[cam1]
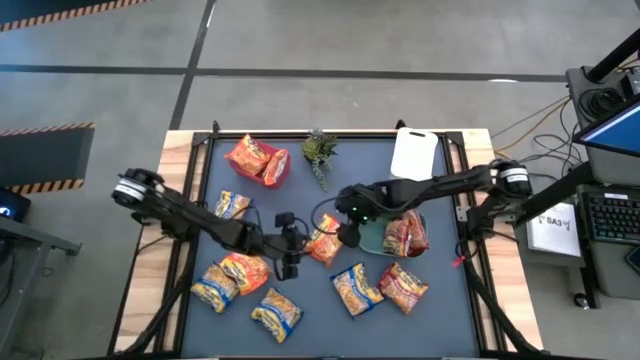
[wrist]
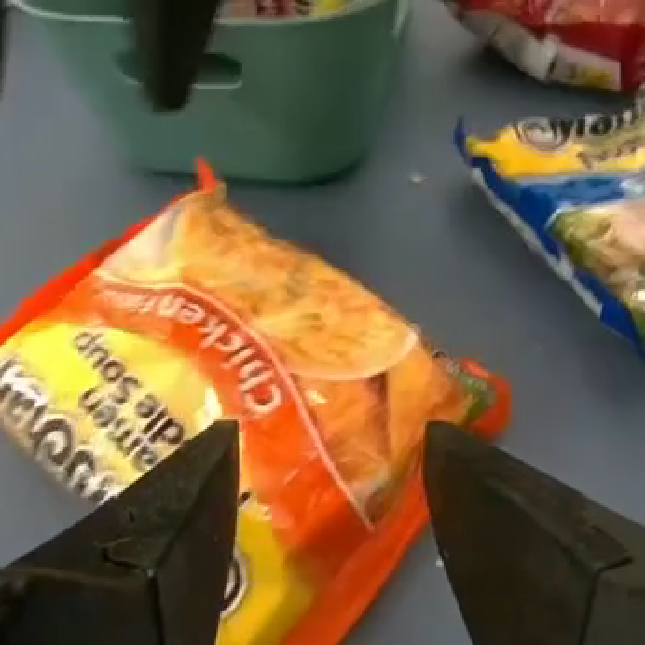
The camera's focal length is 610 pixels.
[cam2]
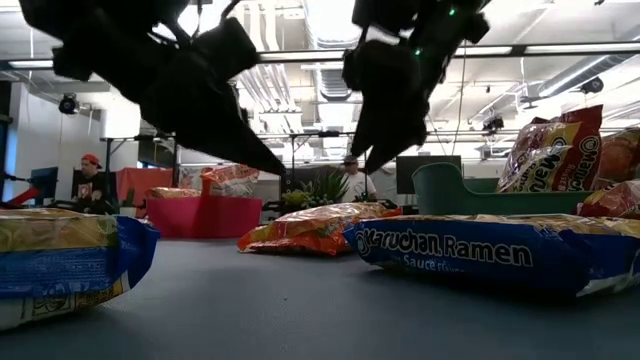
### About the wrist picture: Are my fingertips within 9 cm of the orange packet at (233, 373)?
yes

